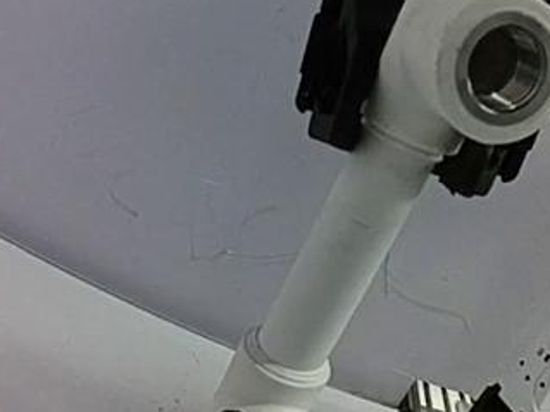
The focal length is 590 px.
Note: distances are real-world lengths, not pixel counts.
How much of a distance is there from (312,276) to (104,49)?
0.563m

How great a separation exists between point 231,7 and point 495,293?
1.565 ft

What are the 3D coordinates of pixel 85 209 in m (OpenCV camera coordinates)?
(-0.245, 0.008, 0.733)

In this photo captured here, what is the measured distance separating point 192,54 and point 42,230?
0.319 meters

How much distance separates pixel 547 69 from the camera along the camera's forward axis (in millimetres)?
125

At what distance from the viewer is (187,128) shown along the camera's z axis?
2.233 feet

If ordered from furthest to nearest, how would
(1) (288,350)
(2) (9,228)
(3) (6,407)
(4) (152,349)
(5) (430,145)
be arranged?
(2) (9,228) → (4) (152,349) → (3) (6,407) → (1) (288,350) → (5) (430,145)

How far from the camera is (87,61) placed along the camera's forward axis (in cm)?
66.7

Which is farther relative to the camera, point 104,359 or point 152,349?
point 152,349

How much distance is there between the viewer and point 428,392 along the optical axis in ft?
2.490

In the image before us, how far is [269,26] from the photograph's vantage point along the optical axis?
628 millimetres

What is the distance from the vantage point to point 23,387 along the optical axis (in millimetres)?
535

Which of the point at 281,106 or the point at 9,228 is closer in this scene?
the point at 281,106

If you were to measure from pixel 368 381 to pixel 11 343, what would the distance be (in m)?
0.454

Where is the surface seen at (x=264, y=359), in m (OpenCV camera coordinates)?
(-0.004, 0.051, 0.192)

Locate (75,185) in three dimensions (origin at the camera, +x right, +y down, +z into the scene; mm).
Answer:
(-256, -22, 724)

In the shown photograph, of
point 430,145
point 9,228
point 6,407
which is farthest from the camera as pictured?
point 9,228

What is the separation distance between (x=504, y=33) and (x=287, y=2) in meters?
0.525

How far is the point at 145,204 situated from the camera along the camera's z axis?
2.363 ft

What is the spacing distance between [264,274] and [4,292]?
1.048ft

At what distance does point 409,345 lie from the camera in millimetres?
744

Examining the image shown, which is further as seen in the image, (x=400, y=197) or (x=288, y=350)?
(x=288, y=350)

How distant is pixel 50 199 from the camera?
2.412 feet
